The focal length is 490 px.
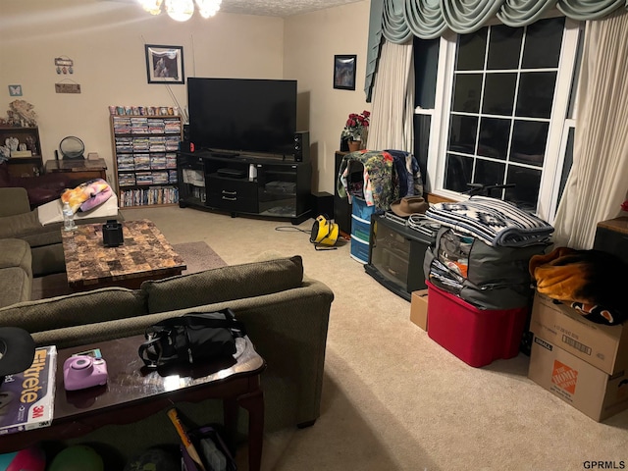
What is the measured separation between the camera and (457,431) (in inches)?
88.4

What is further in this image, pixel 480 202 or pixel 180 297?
pixel 480 202

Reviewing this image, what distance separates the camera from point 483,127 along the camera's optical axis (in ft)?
12.4

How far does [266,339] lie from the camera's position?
1.96m

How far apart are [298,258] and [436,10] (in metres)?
2.58

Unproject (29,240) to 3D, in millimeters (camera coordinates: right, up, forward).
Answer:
(-2155, -41, 3695)

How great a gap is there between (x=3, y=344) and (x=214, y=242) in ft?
11.4

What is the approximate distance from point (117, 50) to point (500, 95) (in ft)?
14.5

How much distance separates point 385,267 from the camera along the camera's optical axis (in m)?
3.94

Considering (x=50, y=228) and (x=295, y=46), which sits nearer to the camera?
(x=50, y=228)

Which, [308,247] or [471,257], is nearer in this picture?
[471,257]

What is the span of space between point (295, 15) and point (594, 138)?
14.5 feet

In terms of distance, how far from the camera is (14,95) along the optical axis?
540cm

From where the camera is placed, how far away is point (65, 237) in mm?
3406

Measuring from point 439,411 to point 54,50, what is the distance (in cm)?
552

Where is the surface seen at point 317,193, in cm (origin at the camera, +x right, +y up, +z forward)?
(4, 51, 594)

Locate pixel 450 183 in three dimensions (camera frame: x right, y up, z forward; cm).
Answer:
(117, 45, 418)

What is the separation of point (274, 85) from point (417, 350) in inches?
148

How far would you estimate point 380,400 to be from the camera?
2.45m

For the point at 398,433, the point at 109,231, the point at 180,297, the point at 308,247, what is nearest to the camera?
the point at 180,297

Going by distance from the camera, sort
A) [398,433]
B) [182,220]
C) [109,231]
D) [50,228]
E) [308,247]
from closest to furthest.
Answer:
[398,433] < [109,231] < [50,228] < [308,247] < [182,220]

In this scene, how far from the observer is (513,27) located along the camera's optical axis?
133 inches

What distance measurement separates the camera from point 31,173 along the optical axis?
545 centimetres
